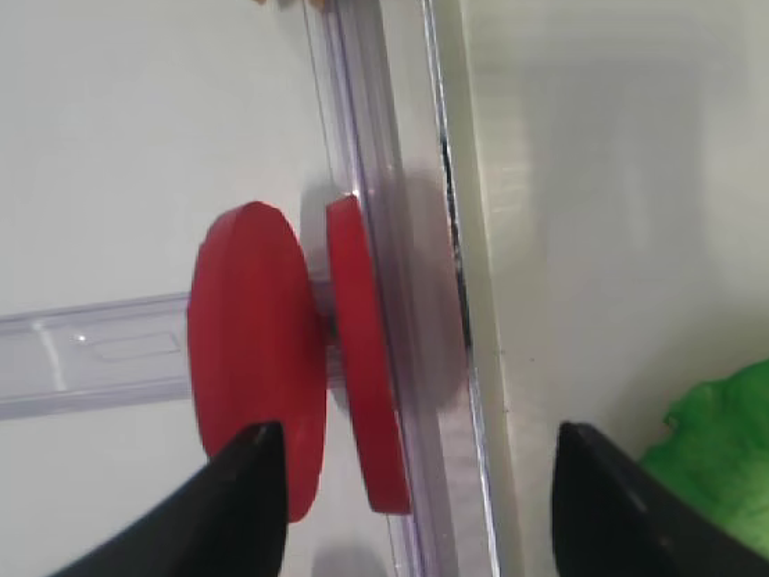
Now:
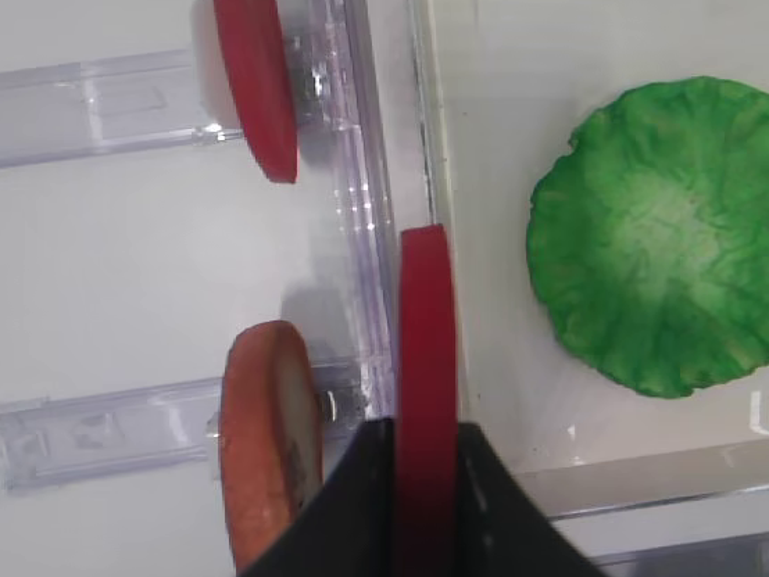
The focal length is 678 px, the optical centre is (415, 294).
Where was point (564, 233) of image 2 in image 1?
hidden
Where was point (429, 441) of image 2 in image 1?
moved
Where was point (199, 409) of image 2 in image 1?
out of view
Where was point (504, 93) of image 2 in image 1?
[582, 338]
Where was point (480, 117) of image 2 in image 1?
[552, 365]
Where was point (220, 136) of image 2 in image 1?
hidden
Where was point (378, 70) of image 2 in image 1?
[427, 313]
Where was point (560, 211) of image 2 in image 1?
hidden
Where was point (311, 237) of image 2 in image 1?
[348, 494]
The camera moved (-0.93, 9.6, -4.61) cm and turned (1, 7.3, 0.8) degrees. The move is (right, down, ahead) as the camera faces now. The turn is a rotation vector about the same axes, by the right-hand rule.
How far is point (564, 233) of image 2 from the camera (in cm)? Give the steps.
In image 1: hidden, so can't triangulate
Estimated depth ~ 25.8 cm
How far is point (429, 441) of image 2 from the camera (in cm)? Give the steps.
In image 1: it moved, so can't triangulate
Estimated depth ~ 9.6 cm
